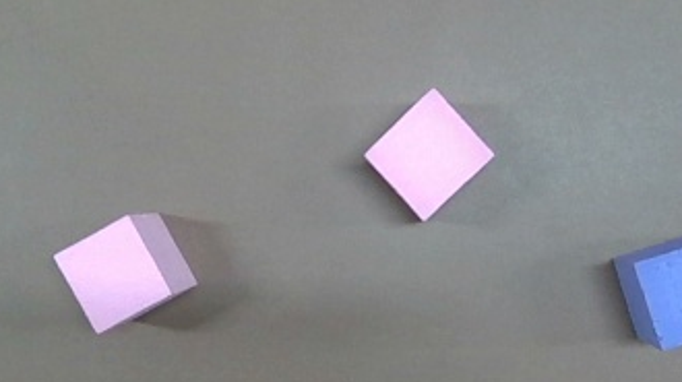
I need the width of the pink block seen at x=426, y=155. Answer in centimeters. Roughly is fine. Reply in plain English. Maybe 6 cm.
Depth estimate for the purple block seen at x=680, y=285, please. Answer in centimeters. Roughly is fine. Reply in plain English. Close to 51 cm.
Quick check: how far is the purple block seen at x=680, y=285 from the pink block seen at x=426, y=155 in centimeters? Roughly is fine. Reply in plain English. 18 cm or so.
